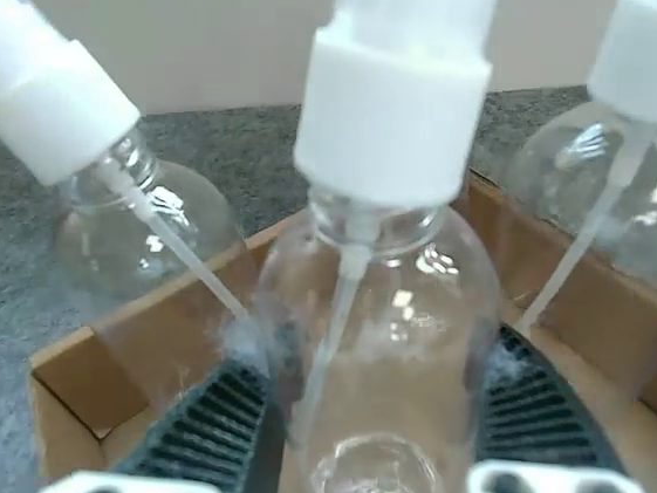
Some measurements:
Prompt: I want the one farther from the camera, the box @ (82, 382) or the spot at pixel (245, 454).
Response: The box @ (82, 382)

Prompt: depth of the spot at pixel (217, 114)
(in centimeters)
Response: 32.9 centimeters

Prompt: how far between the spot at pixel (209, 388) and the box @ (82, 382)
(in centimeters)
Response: 8.5 centimeters

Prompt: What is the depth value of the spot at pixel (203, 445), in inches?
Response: 3.5 inches

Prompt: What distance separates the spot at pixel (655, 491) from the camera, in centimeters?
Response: 13.6 centimeters

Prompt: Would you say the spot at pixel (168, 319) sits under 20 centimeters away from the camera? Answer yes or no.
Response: Yes

